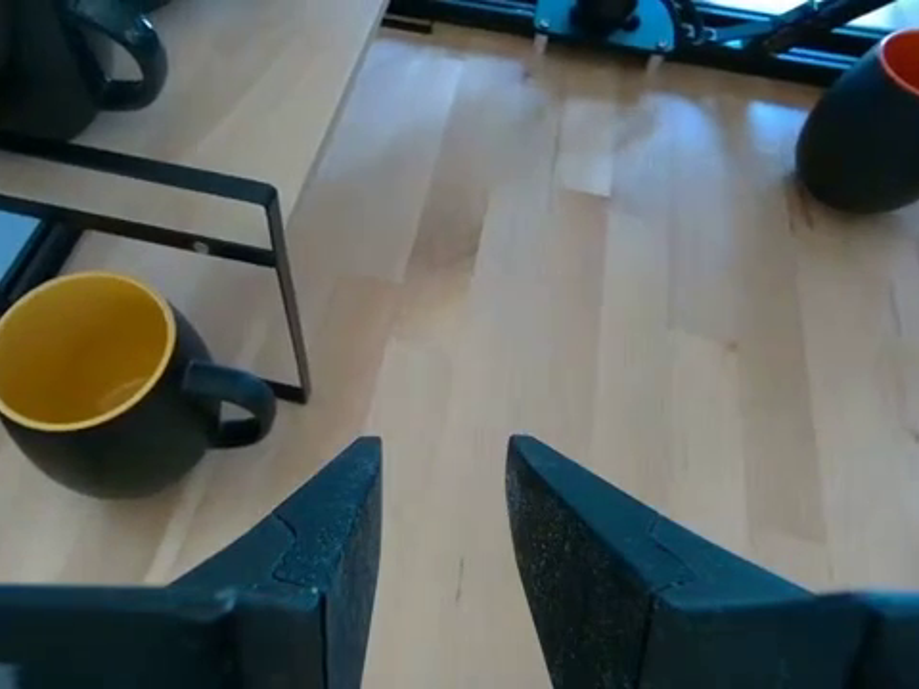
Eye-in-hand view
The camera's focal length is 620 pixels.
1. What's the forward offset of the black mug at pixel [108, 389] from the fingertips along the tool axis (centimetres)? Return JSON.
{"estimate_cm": 22.0}
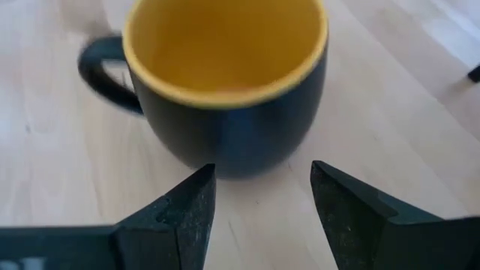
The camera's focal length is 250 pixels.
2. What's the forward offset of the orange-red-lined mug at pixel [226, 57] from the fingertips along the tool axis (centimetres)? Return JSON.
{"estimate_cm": 7.6}
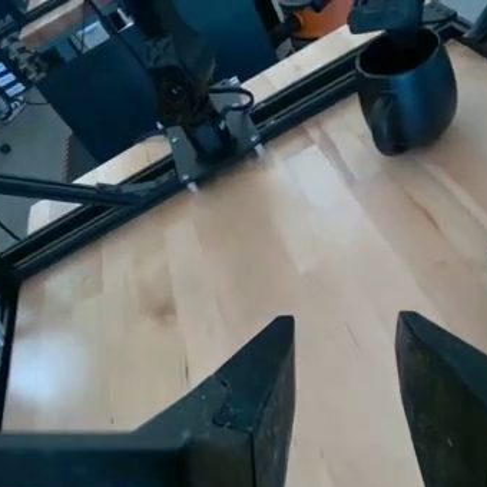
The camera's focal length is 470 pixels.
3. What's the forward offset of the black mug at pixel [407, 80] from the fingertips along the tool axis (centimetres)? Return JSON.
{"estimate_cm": 40.1}
